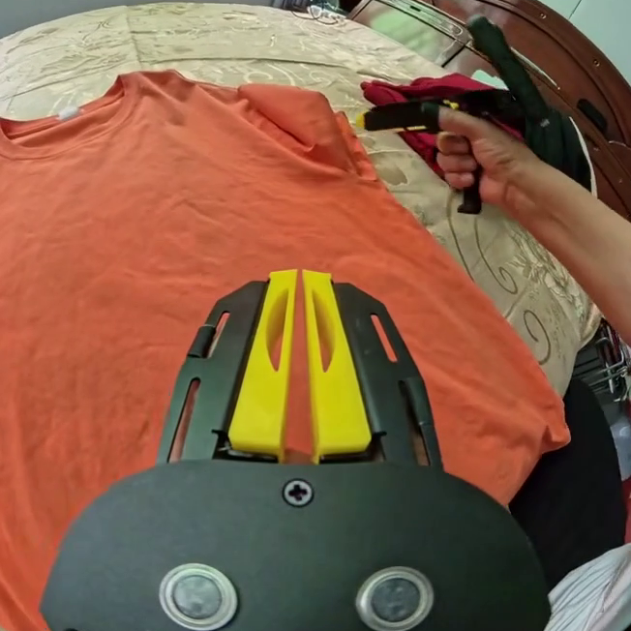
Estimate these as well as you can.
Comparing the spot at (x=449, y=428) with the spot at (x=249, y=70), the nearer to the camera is the spot at (x=449, y=428).
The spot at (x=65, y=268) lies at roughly 17.3 centimetres from the camera.
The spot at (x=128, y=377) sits 17.4 centimetres from the camera.
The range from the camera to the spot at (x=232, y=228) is 26.3 centimetres.
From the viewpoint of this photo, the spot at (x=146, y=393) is 17.7 centimetres away.
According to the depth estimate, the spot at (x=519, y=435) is 27.1 centimetres from the camera.
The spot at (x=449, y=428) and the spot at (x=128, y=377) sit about 29.5 centimetres from each other.
